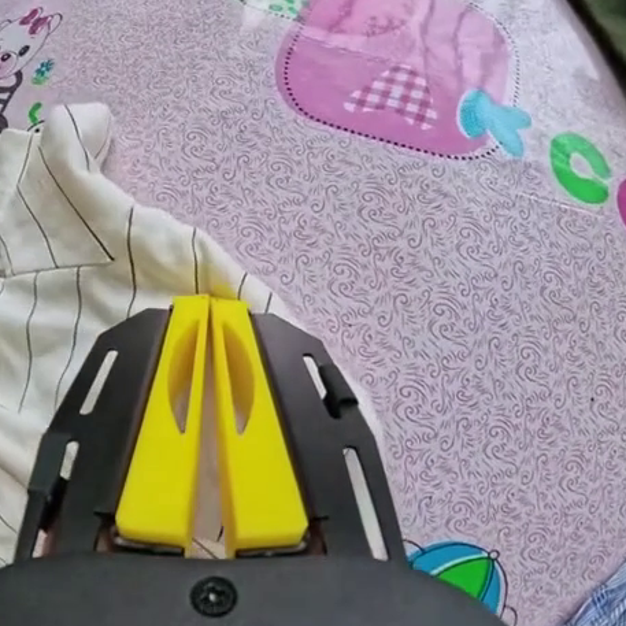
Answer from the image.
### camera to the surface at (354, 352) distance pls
6.4 inches

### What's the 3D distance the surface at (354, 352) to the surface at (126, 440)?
4.4 inches

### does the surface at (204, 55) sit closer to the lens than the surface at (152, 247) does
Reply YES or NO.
NO

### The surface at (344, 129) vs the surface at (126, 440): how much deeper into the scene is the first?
4.3 inches

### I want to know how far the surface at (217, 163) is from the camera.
6.9 inches

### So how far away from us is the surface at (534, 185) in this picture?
6.6 inches

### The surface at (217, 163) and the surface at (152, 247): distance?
2.1 inches

